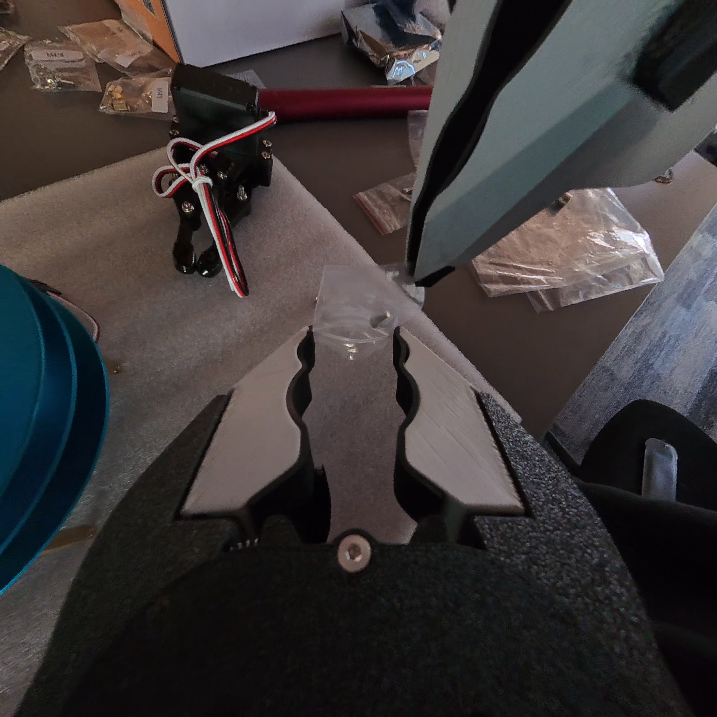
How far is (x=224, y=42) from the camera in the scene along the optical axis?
0.767 ft

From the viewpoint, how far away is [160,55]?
23.1 centimetres

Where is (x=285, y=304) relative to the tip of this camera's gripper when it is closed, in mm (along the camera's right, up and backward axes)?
(-42, 17, -22)

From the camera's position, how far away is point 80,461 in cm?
9.2

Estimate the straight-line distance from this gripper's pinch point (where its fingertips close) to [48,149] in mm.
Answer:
228

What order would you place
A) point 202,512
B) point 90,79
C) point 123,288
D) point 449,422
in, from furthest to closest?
point 90,79
point 123,288
point 449,422
point 202,512

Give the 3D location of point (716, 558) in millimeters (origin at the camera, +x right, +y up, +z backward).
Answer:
(221, -123, -185)

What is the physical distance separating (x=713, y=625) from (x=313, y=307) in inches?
10.29

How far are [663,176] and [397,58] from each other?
0.276 m

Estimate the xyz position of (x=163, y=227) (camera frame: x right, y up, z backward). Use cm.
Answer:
(-11.6, 7.8, -17.9)

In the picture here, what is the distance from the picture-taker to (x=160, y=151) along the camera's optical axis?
19.9 cm

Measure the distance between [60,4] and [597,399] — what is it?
6.342 feet

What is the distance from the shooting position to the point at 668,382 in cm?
158.4

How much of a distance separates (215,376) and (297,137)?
0.638ft

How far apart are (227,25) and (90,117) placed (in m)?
0.123

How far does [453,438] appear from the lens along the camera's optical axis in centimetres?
7.8

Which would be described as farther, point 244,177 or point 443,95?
point 244,177

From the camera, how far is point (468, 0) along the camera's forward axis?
70 millimetres

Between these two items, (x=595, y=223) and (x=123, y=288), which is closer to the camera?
(x=123, y=288)

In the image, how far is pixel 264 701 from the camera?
3.7 centimetres

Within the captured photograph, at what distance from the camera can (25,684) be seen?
0.346 ft

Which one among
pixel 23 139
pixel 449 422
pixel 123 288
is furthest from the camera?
pixel 23 139

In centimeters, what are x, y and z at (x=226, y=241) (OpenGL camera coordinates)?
(-6.5, 5.8, -14.7)

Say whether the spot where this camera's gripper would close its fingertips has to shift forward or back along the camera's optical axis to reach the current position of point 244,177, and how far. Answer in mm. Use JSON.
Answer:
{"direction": "forward", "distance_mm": 36}

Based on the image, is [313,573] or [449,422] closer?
[313,573]

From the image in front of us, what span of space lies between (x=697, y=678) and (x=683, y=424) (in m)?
1.208

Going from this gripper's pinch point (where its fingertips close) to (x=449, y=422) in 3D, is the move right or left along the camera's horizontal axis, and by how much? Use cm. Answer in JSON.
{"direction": "right", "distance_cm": 2.5}
